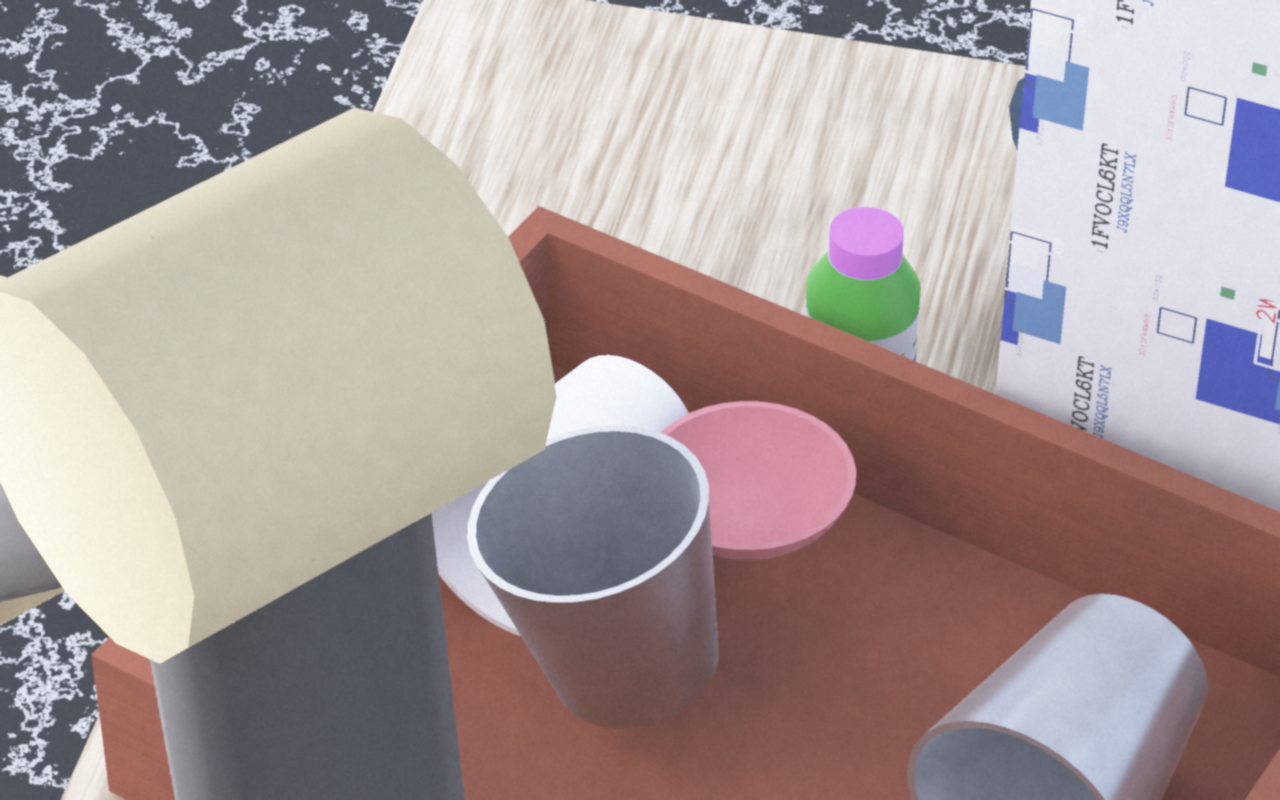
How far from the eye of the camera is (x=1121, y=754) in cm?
142.7

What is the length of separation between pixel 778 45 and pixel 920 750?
1.624 ft

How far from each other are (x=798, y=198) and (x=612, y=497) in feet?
1.011

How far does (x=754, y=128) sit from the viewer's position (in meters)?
1.806

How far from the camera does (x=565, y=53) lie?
6.054 ft

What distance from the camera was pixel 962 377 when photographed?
5.533ft

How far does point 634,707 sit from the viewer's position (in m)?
1.476

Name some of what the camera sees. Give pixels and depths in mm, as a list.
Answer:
- cup (597, 542): 1512 mm

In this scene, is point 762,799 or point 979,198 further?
point 979,198

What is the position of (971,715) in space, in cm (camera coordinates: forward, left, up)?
(143.0, -11.8, -11.3)

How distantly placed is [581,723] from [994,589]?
0.179m

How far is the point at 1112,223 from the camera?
1.500 meters

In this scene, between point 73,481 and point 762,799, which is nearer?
point 73,481

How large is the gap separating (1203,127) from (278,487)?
0.672 metres

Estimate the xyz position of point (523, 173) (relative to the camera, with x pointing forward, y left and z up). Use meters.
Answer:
(1.782, 0.052, 0.101)

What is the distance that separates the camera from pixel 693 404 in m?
1.652

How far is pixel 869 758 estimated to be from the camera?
5.005 ft

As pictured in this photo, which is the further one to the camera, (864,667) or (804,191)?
(804,191)
